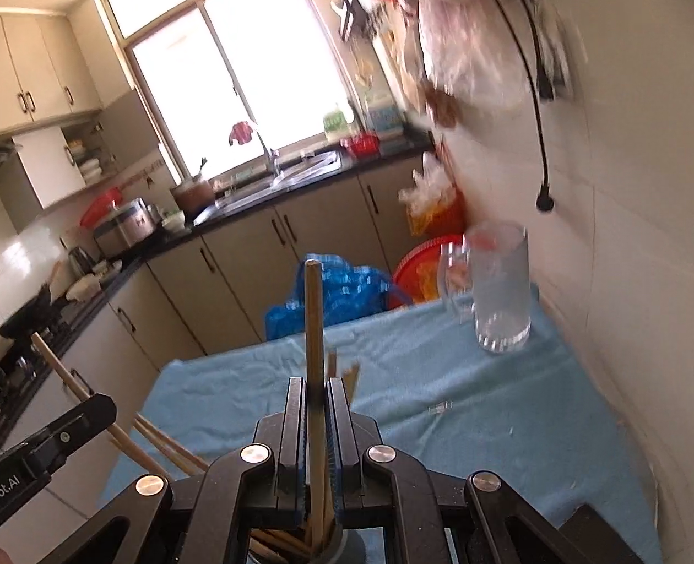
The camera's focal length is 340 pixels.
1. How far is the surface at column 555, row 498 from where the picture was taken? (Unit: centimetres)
~22.9 centimetres
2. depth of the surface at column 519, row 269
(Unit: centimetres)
~36.1 centimetres
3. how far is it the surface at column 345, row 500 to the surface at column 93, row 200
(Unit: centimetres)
~242.2 centimetres
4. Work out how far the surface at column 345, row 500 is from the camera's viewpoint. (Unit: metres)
~0.066 metres
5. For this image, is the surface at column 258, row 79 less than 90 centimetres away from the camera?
nope
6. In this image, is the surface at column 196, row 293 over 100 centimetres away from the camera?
yep
